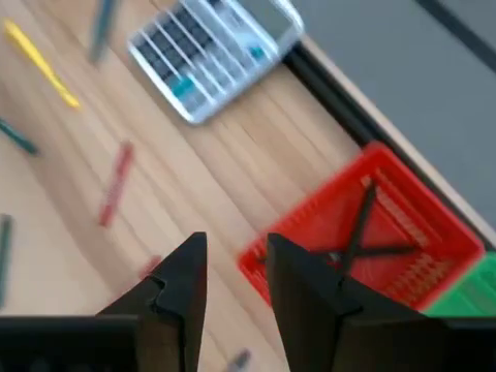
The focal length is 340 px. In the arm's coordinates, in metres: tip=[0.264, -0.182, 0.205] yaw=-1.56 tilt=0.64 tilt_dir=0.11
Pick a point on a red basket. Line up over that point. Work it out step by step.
Red basket: at (366, 243)
Spot straight below the gripper: (237, 267)
Offset right in the picture ~ 0.118 m
Offset up in the picture ~ 0.024 m
Picture right, in the arm's axes = (cos(yaw), sin(yaw)) = (cos(-1.56), sin(-1.56)) = (0.011, -1.000)
Picture up, in the arm's axes = (-sin(yaw), cos(yaw)) = (1.000, 0.011)
Move = offset right * picture right + offset up * picture up = 0.118 * (0.011, -1.000) + 0.024 * (1.000, 0.011) = (0.025, -0.118) m
New position = tip + move = (0.264, -0.182) + (0.025, -0.118) = (0.289, -0.300) m
Length of the move = sqrt(0.025**2 + (-0.118)**2) = 0.121 m
Already lined up (within 0.02 m)? 0.121 >= 0.02, so no
